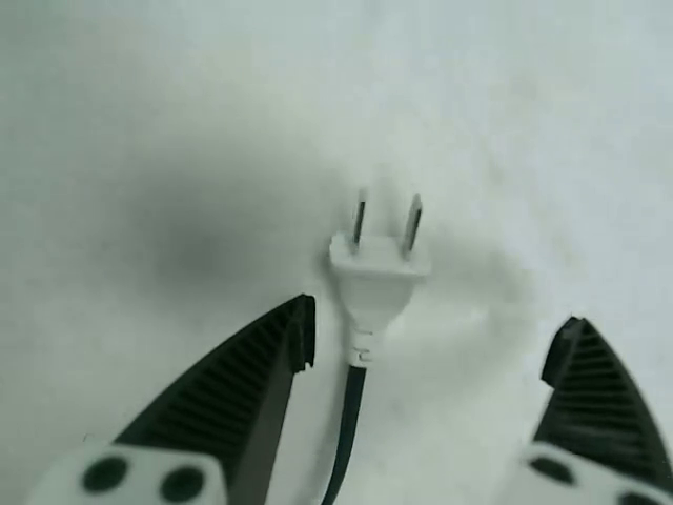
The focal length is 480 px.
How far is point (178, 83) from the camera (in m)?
0.120
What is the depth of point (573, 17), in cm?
10.4
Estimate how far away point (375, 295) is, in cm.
13.8
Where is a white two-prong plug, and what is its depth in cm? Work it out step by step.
Pixel: (380, 270)
Opposite edges: (338, 283), (430, 268)
Apparent size = √((430 − 338)² + (283 − 268)²) = 93 px
True size ≈ 2.6 cm
Depth = focal length × true size / apparent size = 480 × 2.6 / 93 = 13.4 cm
